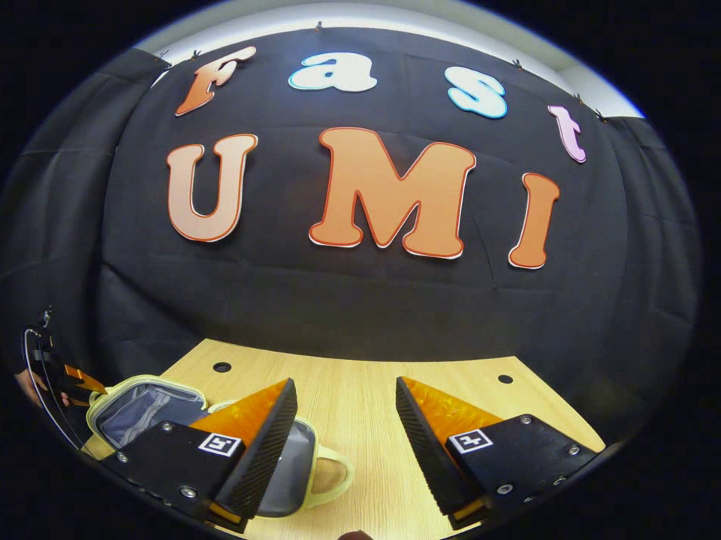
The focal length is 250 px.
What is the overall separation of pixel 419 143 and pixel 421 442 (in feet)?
1.89

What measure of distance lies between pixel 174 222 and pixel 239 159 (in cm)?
27.0

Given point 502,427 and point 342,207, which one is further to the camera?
point 342,207

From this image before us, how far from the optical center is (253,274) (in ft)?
1.83

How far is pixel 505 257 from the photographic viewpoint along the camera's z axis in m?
0.56

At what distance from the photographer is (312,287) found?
57.3cm

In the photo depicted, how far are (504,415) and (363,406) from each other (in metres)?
0.37

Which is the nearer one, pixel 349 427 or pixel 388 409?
pixel 349 427

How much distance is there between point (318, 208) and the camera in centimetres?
51.0

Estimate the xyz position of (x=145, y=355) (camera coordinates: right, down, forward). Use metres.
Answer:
(-0.740, 0.330, 0.535)

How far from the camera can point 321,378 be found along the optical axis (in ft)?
1.87

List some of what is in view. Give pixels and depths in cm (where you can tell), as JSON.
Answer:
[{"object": "suitcase", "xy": [147, 411]}, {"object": "wooden desk", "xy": [369, 406], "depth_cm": 48.4}]

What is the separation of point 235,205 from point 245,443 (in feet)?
1.84

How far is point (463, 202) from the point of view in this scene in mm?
507

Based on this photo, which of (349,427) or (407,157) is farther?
(407,157)

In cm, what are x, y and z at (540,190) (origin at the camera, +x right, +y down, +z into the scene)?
(49.8, -25.0, 49.4)

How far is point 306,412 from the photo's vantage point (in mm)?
436

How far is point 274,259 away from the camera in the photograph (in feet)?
1.79
